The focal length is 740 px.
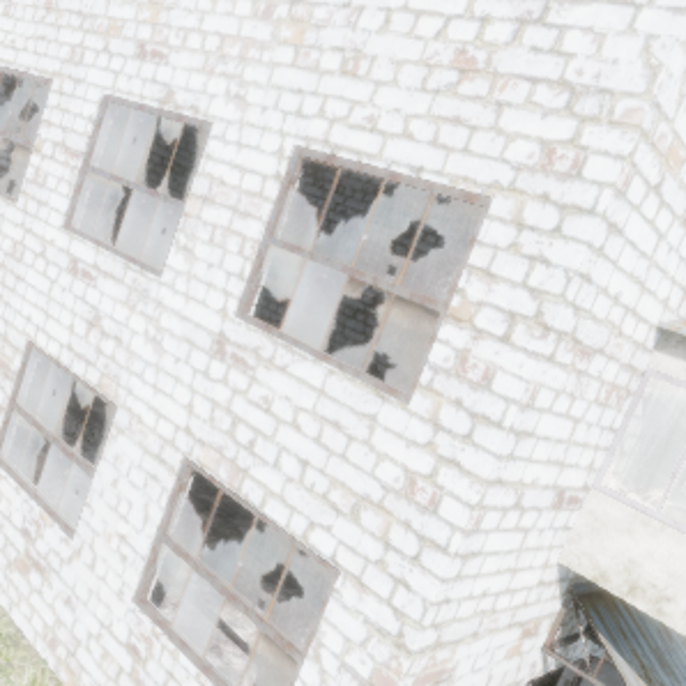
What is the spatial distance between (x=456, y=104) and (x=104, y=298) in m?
5.95

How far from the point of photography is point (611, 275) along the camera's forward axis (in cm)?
687

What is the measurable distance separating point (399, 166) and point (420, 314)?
36.3ft

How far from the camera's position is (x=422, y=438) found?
7059 mm

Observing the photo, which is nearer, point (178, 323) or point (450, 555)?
point (450, 555)

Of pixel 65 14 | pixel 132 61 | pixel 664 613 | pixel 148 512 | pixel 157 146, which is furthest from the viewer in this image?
pixel 157 146

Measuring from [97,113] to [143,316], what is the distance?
3.69m

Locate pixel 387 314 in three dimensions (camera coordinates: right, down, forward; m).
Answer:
(1.22, -0.64, 19.45)

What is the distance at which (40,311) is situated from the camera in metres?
12.1

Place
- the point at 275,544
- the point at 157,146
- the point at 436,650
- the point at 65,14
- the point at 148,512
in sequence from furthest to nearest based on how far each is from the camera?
the point at 157,146
the point at 275,544
the point at 65,14
the point at 148,512
the point at 436,650

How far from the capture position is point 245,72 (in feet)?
32.0

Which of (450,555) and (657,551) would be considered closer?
(450,555)

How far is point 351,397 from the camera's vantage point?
7721mm

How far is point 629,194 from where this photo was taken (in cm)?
657

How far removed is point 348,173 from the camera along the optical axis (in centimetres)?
2126

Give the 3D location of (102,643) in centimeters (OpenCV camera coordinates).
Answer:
(-322, 408, 967)

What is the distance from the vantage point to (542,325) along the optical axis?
649cm

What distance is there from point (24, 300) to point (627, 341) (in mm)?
9493

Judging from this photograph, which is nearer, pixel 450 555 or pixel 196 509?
pixel 450 555

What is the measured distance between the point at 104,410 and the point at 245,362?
14.8m

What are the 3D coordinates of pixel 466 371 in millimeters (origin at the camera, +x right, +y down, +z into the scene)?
(1173, 305, 6893)

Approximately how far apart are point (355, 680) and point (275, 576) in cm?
838

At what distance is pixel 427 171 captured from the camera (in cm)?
763
